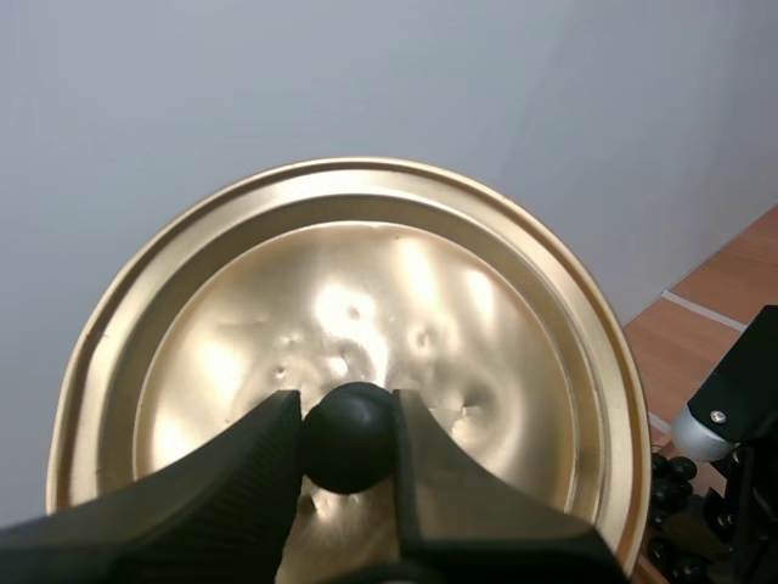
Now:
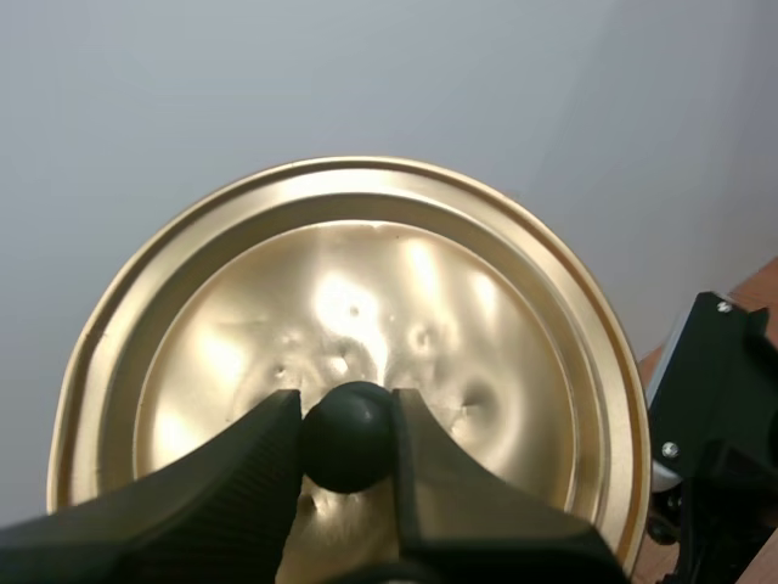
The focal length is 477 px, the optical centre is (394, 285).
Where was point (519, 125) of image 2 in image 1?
[504, 77]
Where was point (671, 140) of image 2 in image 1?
[661, 94]
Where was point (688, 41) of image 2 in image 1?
out of view
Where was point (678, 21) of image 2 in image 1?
out of view
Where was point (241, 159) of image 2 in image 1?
[202, 113]
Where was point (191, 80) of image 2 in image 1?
[139, 21]
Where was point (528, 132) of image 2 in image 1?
[513, 83]
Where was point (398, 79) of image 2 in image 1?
[372, 23]
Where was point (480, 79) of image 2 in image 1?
[462, 25]
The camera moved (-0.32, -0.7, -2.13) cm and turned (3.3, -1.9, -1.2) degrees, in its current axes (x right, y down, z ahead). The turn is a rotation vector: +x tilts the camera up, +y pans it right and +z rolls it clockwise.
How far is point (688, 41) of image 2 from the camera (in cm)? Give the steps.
Same point in image 1: out of view, so can't triangulate
Depth by eye ≈ 47.6 cm
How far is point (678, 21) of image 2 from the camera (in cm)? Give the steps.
Same point in image 1: out of view, so can't triangulate
Depth by eye ≈ 46.3 cm
